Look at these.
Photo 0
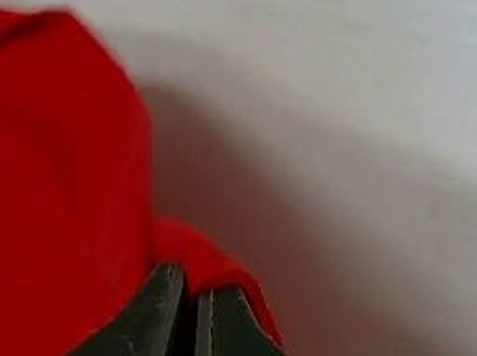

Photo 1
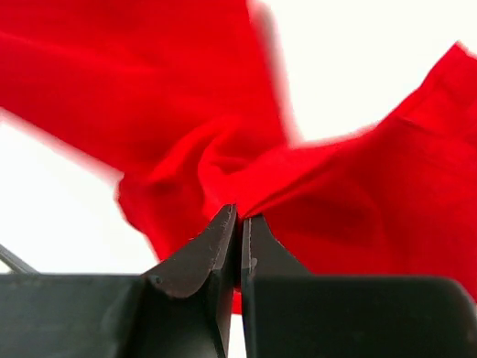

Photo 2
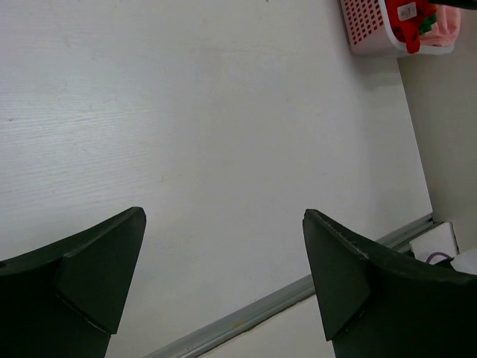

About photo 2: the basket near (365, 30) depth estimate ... 0.569 m
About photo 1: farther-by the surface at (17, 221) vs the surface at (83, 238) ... 0.127 m
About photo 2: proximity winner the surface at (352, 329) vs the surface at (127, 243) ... the surface at (352, 329)
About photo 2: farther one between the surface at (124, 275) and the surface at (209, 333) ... the surface at (209, 333)
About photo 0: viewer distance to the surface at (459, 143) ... 0.356 m
